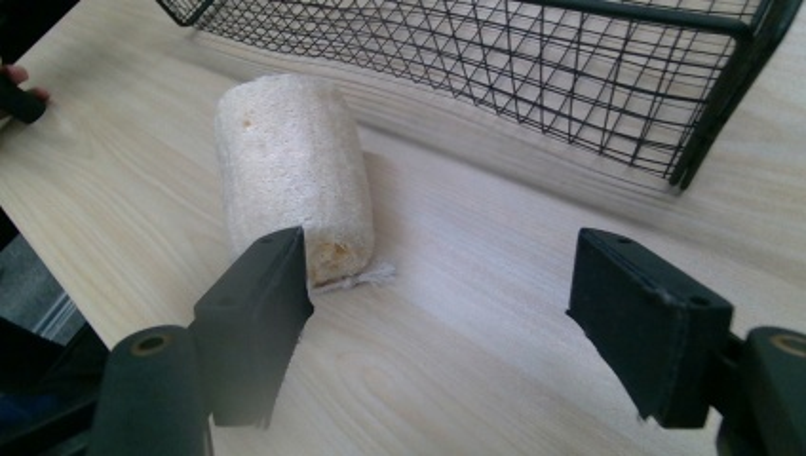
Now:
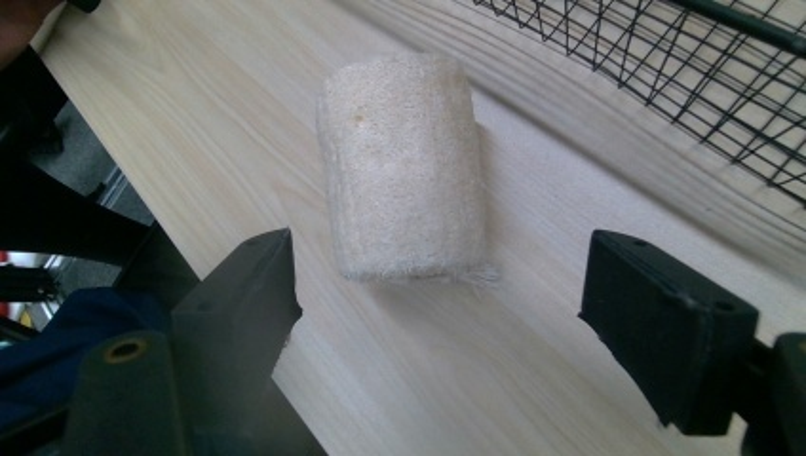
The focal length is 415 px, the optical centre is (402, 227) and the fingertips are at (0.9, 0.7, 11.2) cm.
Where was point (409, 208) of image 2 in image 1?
[287, 183]
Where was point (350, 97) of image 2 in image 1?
[238, 108]
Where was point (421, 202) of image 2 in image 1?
[298, 177]
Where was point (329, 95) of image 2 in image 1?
[222, 110]
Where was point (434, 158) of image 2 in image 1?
[311, 146]
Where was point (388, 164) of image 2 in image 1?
[271, 153]
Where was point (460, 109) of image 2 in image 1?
[337, 116]
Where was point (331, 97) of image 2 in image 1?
[223, 112]
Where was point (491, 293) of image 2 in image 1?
[390, 289]
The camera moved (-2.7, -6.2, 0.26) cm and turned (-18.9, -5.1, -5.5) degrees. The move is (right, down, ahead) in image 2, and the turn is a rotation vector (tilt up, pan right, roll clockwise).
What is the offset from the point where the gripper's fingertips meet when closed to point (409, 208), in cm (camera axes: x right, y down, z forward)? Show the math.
In image 1: (287, 183)
Lens distortion: small
Corrected for the turn = (287, 183) rotated by (18.9, 5.1, 5.5) degrees = (329, 26)
Parallax in y = 26 − 208 = -182 px
Pixels from centre = 26 − 227 = -201 px
Depth = (focal length × move down − pixels from centre × move ahead) ÷ parallax = (415 × (-6.2) − (-201) × 0.26) ÷ (-182) = (-2573 − (-52.26)) ÷ (-182) = -2520.74 ÷ (-182) = 13.9 cm
Right of the camera = (x − centre x) × depth ÷ focal length = (409 − 402) × 13.9 ÷ 415 = 0.2 cm
Down from the camera = (y − centre y) × depth ÷ focal length = (208 − 227) × 13.9 ÷ 415 = -0.6 cm
Offset = (right, down, depth) − fingertips = (0.2, -0.6, 13.9) − (0.9, 0.7, 11.2) = (-0.7, -1.3, 2.7) cm
Between the fingers? no
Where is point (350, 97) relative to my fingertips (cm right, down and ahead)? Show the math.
In image 1: (238, 108)
Lens distortion: small
Corrected for the turn = (238, 108) rotated by (18.9, 5.1, 5.5) degrees = (276, -72)
Parallax in y = -72 − 97 = -169 px
Pixels from centre = -72 − 227 = -299 px
Depth = (focal length × move down − pixels from centre × move ahead) ÷ parallax = (415 × (-6.2) − (-299) × 0.26) ÷ (-169) = (-2573 − (-77.74)) ÷ (-169) = -2495.26 ÷ (-169) = 14.8 cm
Right of the camera = (x − centre x) × depth ÷ focal length = (350 − 402) × 14.8 ÷ 415 = -1.9 cm
Down from the camera = (y − centre y) × depth ÷ focal length = (97 − 227) × 14.8 ÷ 415 = -4.6 cm
Offset = (right, down, depth) − fingertips = (-1.9, -4.6, 14.8) − (0.9, 0.7, 11.2) = (-2.8, -5.3, 3.6) cm
Between the fingers? no
